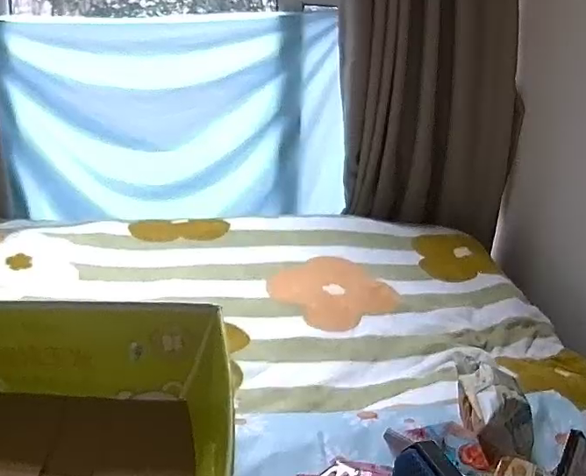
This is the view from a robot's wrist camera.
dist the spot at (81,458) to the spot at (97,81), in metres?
1.326
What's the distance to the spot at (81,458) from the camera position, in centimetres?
47.3
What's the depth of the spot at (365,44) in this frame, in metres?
1.445
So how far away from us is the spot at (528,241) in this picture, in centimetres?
146.7
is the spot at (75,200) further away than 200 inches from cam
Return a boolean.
False
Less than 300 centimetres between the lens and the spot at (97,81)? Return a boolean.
True
